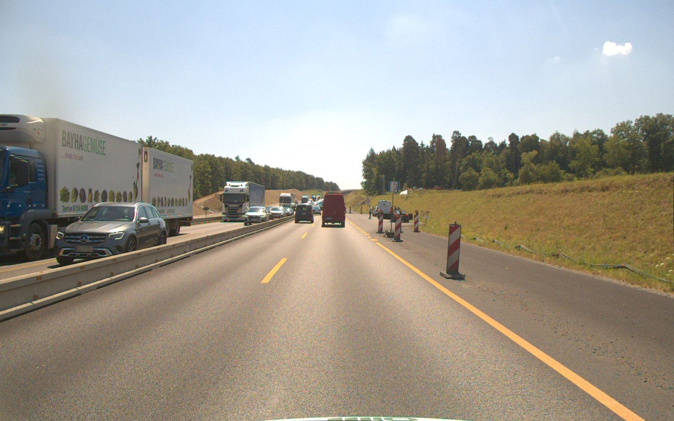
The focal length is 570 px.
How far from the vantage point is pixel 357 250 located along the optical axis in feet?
69.4

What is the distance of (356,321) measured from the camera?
796cm

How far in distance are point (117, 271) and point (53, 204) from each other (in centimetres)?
672

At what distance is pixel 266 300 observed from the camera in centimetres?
970

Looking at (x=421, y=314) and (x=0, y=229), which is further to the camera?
(x=0, y=229)

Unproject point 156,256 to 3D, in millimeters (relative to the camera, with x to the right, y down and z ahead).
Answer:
(-4731, 1201, 14413)

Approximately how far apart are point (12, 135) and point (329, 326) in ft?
44.7

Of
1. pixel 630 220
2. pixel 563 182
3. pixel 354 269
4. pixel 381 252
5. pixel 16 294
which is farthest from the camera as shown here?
pixel 563 182

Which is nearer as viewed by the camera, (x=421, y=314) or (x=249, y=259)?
(x=421, y=314)

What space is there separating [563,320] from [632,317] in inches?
48.5

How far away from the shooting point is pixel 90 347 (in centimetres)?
617

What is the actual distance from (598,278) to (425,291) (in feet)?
17.0

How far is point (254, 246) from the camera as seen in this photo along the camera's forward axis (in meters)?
23.3

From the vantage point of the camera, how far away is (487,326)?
7.64 metres

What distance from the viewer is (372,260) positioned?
17.3 metres

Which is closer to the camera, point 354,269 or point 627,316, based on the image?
point 627,316

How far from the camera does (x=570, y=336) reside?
712 centimetres

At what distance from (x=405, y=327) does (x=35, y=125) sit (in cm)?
1394

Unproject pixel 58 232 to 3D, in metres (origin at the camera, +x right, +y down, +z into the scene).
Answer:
(-8.57, 0.73, 17.09)

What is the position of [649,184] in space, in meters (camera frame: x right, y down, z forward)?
(13.11, -0.92, 24.17)

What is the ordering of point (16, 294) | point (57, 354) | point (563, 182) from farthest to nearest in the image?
point (563, 182) > point (16, 294) > point (57, 354)

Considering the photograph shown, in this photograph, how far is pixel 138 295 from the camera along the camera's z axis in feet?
33.4

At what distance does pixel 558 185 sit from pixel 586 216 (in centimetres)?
1040
